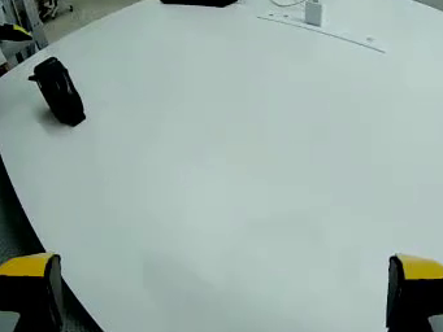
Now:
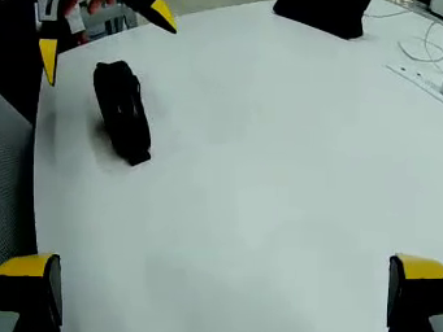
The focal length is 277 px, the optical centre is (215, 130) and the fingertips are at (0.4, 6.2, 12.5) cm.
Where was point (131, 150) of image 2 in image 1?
[70, 117]
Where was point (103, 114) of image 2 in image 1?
[46, 97]
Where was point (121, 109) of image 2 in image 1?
[58, 85]
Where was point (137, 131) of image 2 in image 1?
[72, 101]
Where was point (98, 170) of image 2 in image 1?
[50, 139]
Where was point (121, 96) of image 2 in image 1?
[56, 76]
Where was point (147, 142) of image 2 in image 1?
[81, 107]
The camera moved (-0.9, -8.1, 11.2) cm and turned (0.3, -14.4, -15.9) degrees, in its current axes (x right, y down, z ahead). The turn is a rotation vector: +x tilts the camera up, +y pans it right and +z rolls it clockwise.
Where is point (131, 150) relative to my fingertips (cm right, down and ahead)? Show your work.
Same point in image 1: (70, 117)
Lens distortion: too large to triangulate
Estimated depth: about 27.8 cm
Right of the camera: about -8.8 cm
Down from the camera: about 2.1 cm
From the fingertips = (right, down, depth) - fingertips = (-8.8, 2.1, 27.8) - (0.4, 6.2, 12.5) = (-9.2, -4.1, 15.3) cm
Between the fingers? no
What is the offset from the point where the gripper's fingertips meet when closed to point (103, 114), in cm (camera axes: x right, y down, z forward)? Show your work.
Same point in image 1: (46, 97)
Lens distortion: too large to triangulate
Estimated depth: about 27.4 cm
Right of the camera: about -11.9 cm
Down from the camera: about -1.7 cm
From the fingertips = (right, down, depth) - fingertips = (-11.9, -1.7, 27.4) - (0.4, 6.2, 12.5) = (-12.3, -7.9, 14.9) cm
Between the fingers? no
